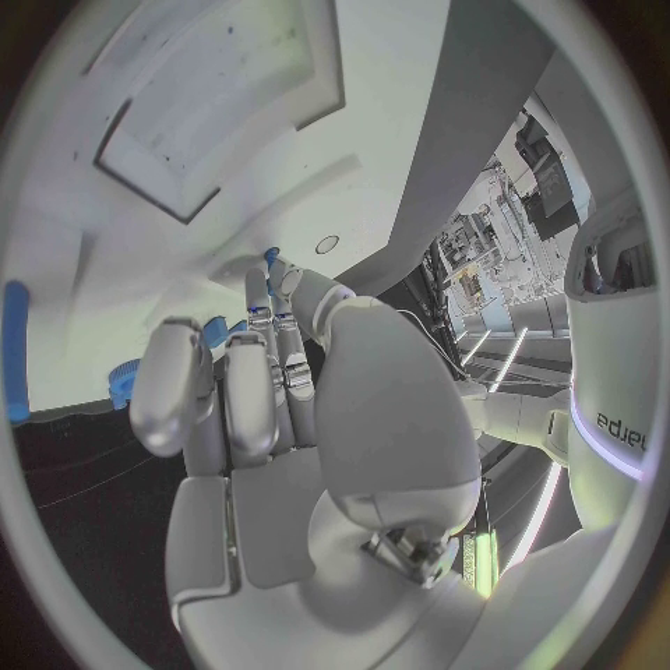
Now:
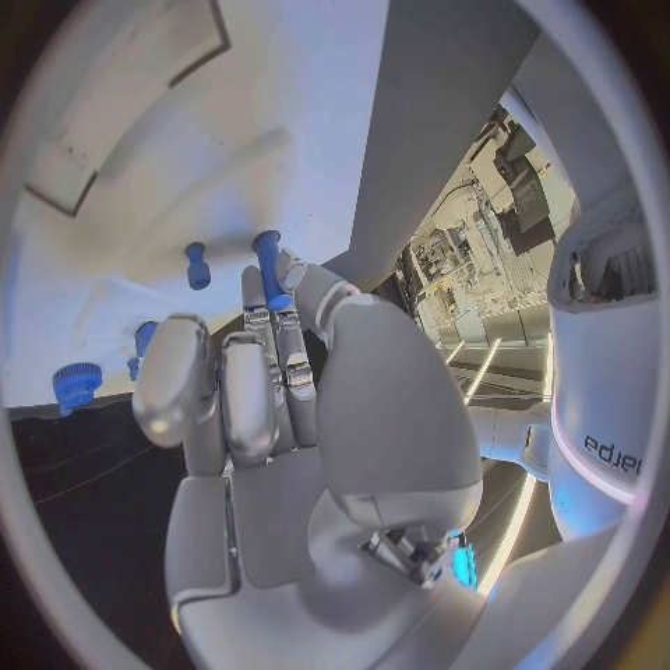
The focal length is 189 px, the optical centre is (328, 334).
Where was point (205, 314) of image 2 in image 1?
hidden
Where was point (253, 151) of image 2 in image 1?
[332, 176]
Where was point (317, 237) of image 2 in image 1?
[364, 239]
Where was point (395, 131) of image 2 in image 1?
[434, 150]
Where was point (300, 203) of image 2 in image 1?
[357, 212]
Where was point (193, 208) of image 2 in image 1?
[279, 220]
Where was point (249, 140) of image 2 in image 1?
[330, 167]
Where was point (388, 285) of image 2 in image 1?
[416, 275]
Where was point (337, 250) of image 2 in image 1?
[377, 247]
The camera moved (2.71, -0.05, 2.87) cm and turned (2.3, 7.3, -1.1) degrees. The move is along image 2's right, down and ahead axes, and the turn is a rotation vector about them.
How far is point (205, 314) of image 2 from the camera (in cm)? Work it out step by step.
In image 1: hidden, so can't triangulate
Estimated depth ~ 17.3 cm
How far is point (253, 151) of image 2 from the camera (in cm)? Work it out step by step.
In image 1: (332, 176)
Lens distortion: too large to triangulate
Estimated depth ~ 7.0 cm
